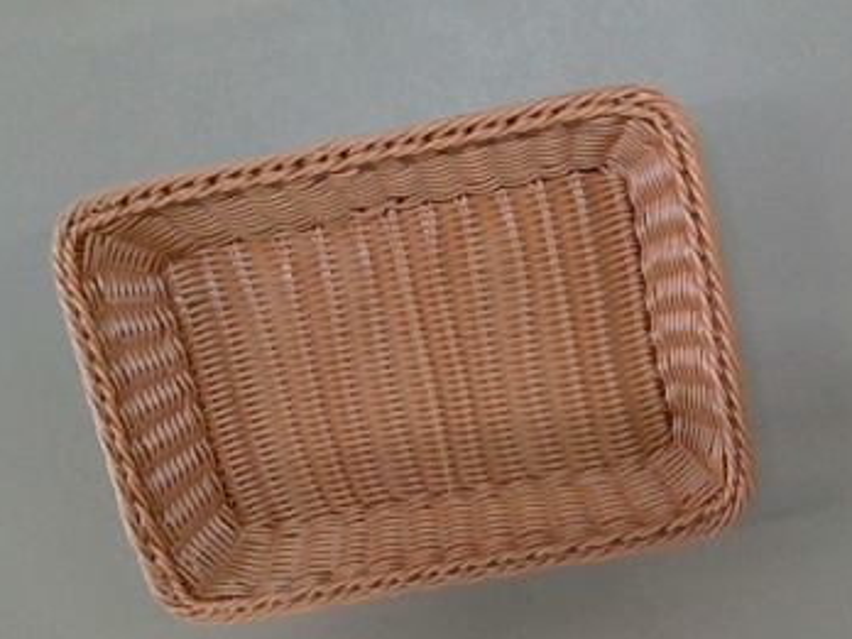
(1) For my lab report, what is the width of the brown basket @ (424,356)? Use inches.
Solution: Approx. 9.4in.
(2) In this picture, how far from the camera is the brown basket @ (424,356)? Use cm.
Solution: Approx. 55.6cm.
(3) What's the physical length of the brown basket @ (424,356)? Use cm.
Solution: Approx. 33.7cm.
